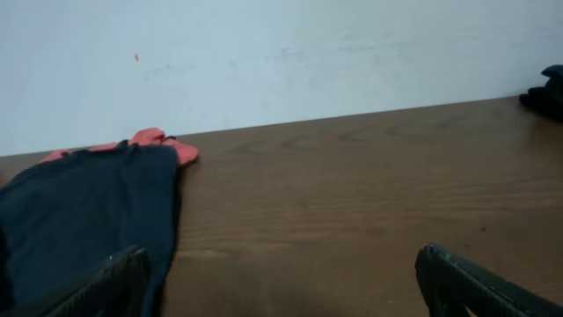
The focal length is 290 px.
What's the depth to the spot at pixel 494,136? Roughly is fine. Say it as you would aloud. Fifty centimetres
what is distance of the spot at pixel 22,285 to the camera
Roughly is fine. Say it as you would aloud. Twenty-seven centimetres
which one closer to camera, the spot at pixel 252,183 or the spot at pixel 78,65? The spot at pixel 252,183
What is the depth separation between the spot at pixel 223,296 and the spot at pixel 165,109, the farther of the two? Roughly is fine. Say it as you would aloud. Thirty centimetres
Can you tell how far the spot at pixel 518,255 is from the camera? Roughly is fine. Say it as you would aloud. Twenty-nine centimetres
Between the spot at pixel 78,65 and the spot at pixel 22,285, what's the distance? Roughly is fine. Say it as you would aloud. Forty centimetres
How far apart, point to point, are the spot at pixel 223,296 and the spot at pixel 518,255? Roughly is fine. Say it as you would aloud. Thirty centimetres
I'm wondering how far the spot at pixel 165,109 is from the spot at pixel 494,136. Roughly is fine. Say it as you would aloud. Sixty-two centimetres
